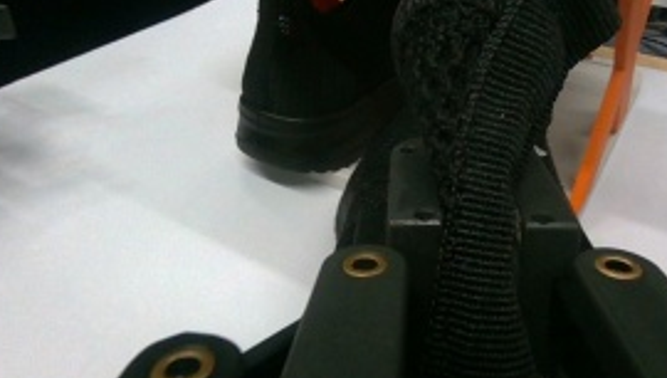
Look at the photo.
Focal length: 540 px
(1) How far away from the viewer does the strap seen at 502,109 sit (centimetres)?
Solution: 8.6
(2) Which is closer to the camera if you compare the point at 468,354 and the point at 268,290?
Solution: point at 468,354
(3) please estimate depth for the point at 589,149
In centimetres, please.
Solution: 29.0
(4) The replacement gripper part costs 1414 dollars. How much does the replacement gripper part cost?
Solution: The replacement gripper part costs 1414 dollars.
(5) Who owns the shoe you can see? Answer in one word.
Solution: Unknown
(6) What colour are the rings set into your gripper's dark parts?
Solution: Brass or gold
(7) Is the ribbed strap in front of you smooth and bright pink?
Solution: No, it's ribbed and black.
